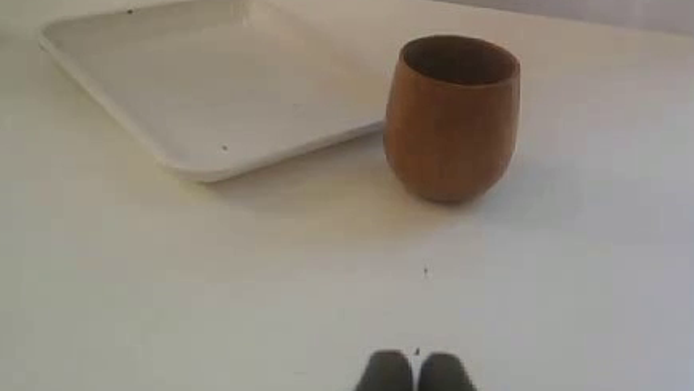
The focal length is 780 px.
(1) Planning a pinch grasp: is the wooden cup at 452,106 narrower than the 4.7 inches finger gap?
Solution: yes
